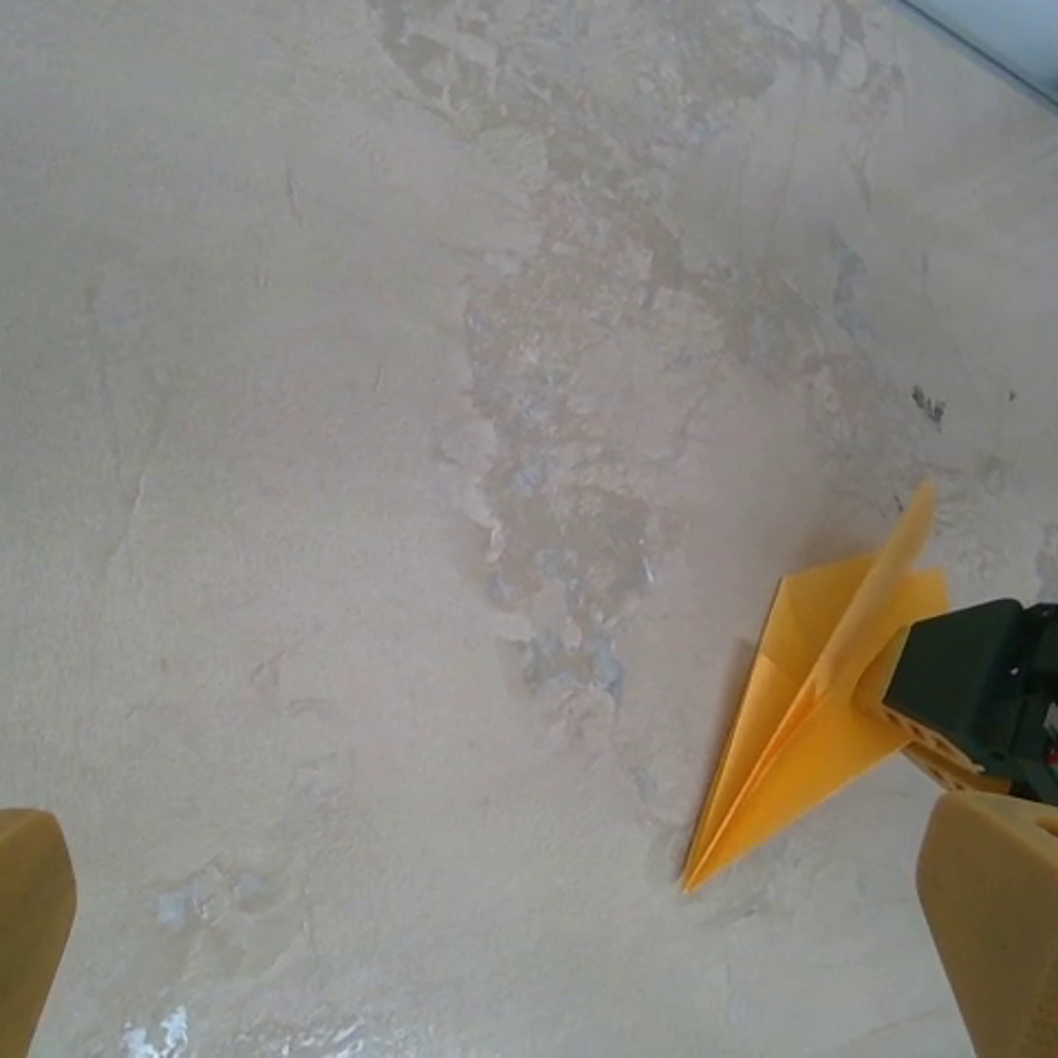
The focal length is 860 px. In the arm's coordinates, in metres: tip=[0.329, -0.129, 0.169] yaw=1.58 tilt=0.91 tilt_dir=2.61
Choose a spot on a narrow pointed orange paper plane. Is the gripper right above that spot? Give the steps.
Narrow pointed orange paper plane: pixel (812, 728)
Where the gripper would land: (146, 798)
Gap right in the image ≈ 0.250 m
Gap up in the image ≈ 0.026 m
Image right, in the arm's axes = (cos(yaw), sin(yaw)) = (cos(1.58), sin(1.58)) = (-0.009, 1.000)
Image up, in the arm's axes = (-sin(yaw), cos(yaw)) = (-1.000, -0.009)
Move = gap right · image right + gap up · image up = 0.250 · (-0.009, 1.000) + 0.026 · (-1.000, -0.009) = (-0.028, 0.250) m
New position = tip + move = (0.329, -0.129) + (-0.028, 0.250) = (0.301, 0.121) m
Distance to move = √((-0.028)² + 0.250²) = 0.252 m
Lined up (within 0.02 m)? 0.252 ≥ 0.02, so no
